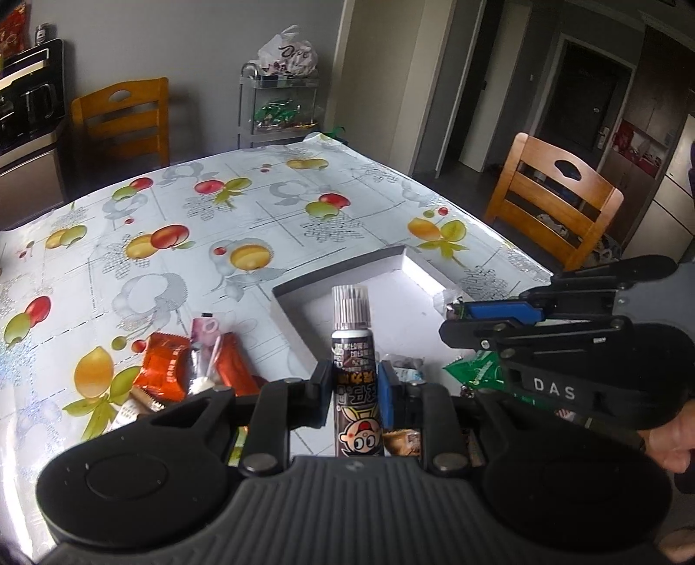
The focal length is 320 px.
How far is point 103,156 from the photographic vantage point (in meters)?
0.943

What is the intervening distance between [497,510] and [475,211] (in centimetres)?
262.9

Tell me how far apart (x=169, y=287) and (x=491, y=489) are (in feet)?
1.283

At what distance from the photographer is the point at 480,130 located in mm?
2986

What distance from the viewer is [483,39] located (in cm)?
220.0

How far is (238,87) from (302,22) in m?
0.472

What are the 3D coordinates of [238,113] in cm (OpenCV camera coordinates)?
(-55.9, -86.5, 134.0)

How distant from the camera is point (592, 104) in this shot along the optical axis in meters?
2.544

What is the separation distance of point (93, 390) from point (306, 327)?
0.242 metres

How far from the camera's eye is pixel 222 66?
1120 millimetres

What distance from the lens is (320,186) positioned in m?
0.585

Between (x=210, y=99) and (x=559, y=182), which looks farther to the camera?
(x=210, y=99)

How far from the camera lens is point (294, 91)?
1.318 meters

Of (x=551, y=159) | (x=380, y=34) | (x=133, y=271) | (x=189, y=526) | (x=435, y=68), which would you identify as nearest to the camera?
(x=189, y=526)

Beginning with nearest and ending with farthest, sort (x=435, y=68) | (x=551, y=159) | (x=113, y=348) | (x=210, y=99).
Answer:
(x=113, y=348) < (x=551, y=159) < (x=210, y=99) < (x=435, y=68)

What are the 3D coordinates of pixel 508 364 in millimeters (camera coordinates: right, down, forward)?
(68, 32, 126)

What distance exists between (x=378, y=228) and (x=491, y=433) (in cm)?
45.3

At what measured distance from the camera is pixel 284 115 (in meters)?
1.357

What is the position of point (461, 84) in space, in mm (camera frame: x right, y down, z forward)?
(903, -1717, 2180)

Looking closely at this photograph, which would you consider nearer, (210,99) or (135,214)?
(135,214)

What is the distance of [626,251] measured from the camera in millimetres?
2354

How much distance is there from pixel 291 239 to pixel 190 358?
23.4cm

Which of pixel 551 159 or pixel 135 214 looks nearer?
pixel 135 214
